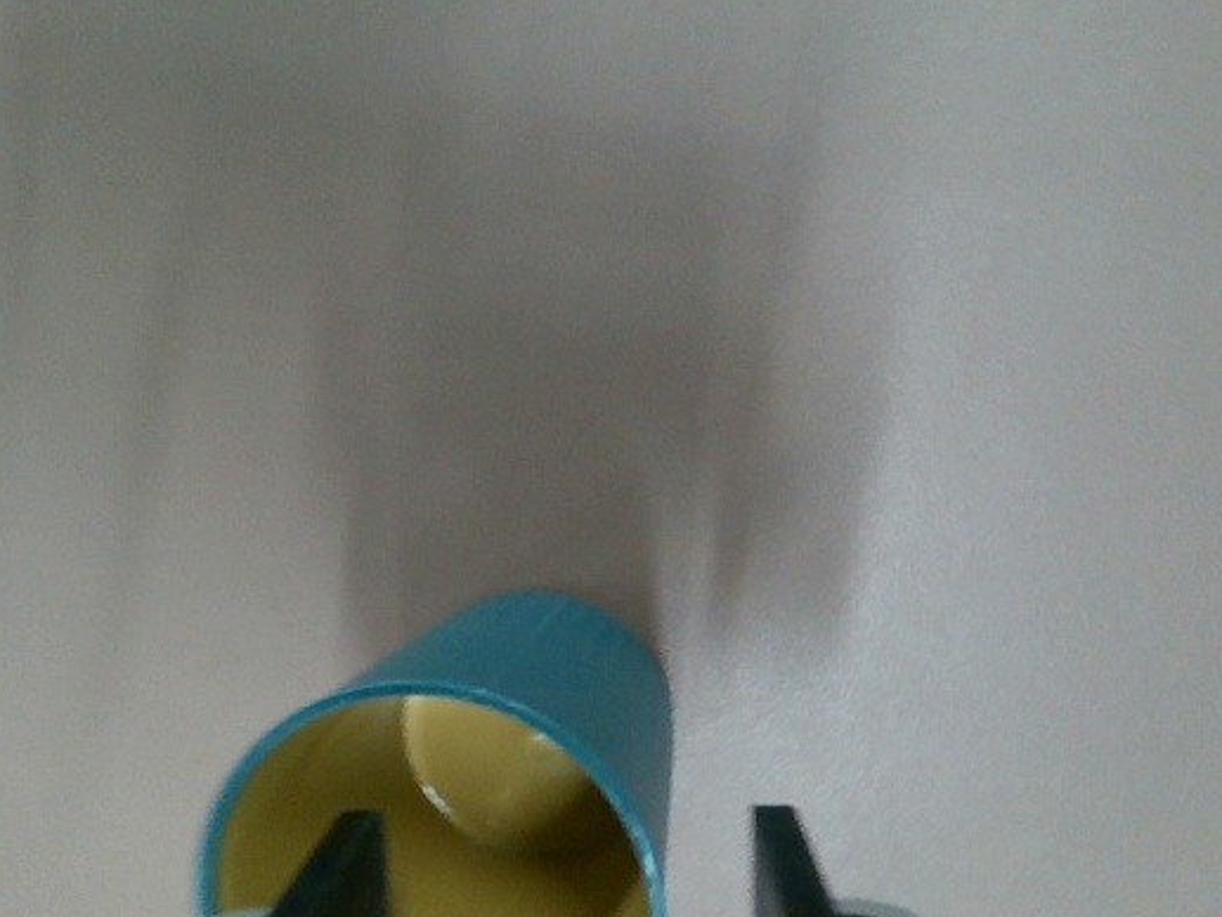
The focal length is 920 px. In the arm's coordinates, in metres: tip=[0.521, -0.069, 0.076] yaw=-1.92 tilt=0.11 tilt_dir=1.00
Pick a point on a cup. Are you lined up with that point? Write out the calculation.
Cup: at (509, 745)
Going straight down, the gripper lands at: (614, 713)
Offset right in the image ≈ -0.027 m
Offset up in the image ≈ -0.008 m
Image right, in the arm's axes = (cos(yaw), sin(yaw)) = (cos(-1.92), sin(-1.92)) = (-0.342, -0.940)
Image up, in the arm's axes = (-sin(yaw), cos(yaw)) = (0.940, -0.342)
Move = offset right × image right + offset up × image up = -0.027 × (-0.342, -0.940) + (-0.008) × (0.940, -0.342) = (0.002, 0.028) m
Target = tip + move = (0.521, -0.069) + (0.002, 0.028) = (0.523, -0.041) m
Distance to move = √(0.002² + 0.028²) = 0.028 m
Lined up (within 0.02 m)? 0.028 ≥ 0.02, so no
